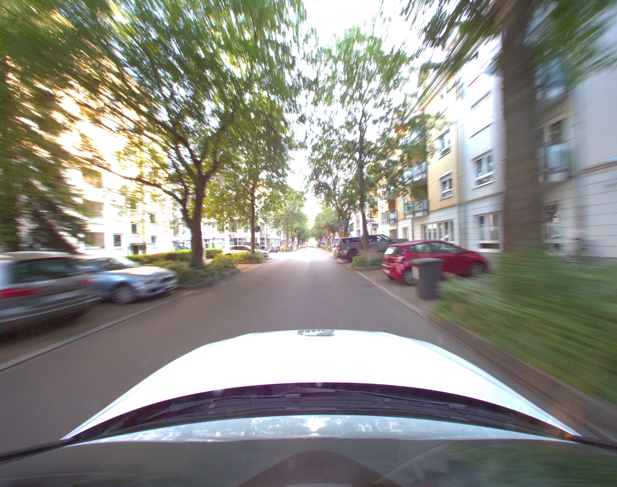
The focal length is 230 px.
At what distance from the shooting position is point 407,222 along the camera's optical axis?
21734mm

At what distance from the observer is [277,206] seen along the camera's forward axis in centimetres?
2399

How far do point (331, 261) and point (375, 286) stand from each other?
11376 mm

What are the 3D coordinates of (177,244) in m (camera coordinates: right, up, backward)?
(-26.00, -0.50, -44.51)

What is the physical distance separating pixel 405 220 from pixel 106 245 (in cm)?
2837

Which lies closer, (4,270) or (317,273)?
(4,270)

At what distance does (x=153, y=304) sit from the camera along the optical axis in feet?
21.4

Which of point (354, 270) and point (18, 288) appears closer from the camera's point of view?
point (18, 288)

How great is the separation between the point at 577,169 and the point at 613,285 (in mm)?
7622

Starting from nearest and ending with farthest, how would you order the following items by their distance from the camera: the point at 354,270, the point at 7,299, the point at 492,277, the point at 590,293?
the point at 590,293, the point at 492,277, the point at 7,299, the point at 354,270

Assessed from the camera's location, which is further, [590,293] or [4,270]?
[4,270]

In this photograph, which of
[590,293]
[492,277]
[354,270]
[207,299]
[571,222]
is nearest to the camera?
[590,293]

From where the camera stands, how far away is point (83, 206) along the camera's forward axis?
12240mm

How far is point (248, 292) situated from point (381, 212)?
25206mm

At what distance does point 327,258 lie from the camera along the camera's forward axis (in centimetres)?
2288

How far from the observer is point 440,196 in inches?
630

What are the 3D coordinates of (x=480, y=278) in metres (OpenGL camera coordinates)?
(3.10, -0.67, -4.28)

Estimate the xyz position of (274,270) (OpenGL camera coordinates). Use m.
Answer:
(-2.25, -1.65, -13.43)

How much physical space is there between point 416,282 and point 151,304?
7.39 meters

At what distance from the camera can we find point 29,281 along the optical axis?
4.15m

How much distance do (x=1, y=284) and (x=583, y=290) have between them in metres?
8.91

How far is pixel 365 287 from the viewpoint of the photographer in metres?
7.78

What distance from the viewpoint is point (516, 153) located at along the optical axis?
3.24m
